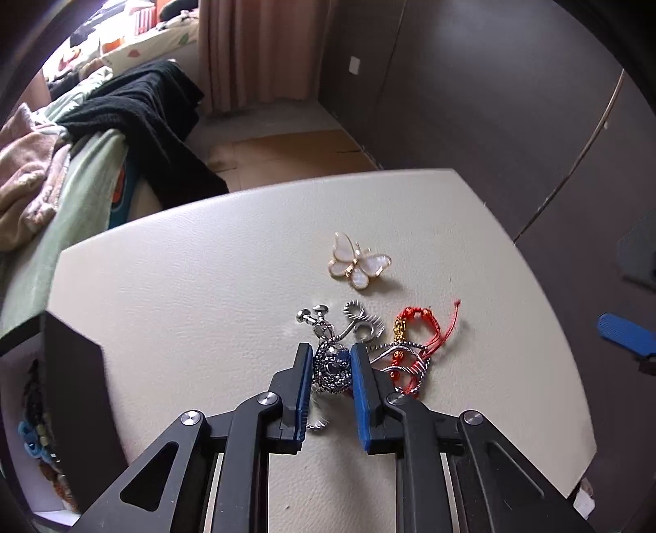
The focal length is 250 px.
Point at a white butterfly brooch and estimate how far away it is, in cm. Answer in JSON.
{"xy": [354, 263], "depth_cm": 16.0}
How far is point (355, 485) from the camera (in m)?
0.099
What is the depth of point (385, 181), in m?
0.213
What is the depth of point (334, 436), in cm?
11.3
